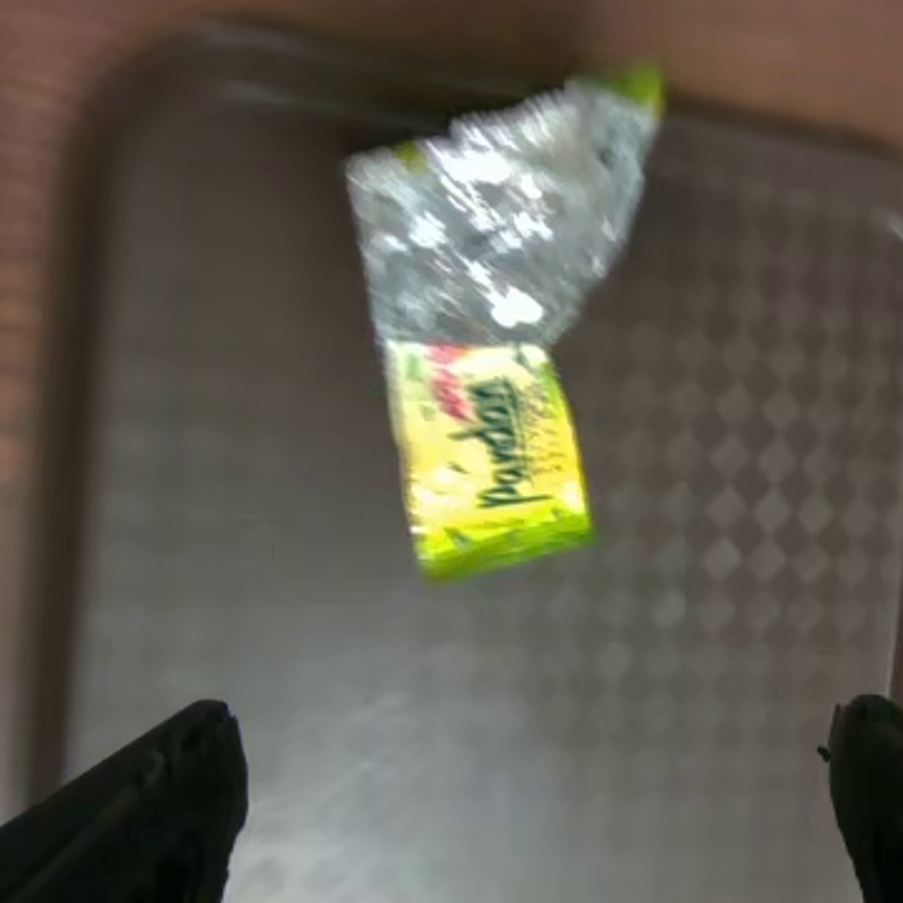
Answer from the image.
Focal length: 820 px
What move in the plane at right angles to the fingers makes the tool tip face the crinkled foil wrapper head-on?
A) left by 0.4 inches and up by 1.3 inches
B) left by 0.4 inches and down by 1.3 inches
A)
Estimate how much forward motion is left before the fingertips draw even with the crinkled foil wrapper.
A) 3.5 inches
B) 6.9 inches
B)
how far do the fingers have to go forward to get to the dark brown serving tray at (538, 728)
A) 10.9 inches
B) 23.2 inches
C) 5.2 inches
C)
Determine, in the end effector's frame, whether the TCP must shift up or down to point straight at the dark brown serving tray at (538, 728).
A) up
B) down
B)
